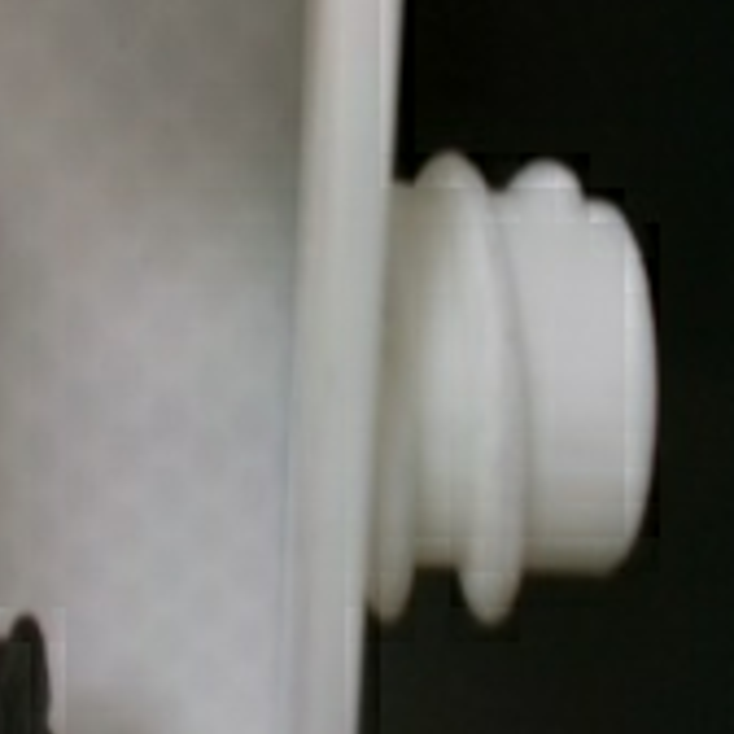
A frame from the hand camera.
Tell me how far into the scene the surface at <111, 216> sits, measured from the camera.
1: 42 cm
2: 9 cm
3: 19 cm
2

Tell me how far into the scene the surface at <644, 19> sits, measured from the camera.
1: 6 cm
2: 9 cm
2

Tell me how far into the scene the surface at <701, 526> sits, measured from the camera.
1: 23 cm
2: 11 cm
2

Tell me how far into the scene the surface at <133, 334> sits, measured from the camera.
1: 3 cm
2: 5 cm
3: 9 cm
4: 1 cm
3

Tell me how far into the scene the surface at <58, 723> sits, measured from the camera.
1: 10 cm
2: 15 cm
1

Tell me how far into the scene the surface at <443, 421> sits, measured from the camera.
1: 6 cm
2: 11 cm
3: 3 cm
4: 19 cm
1

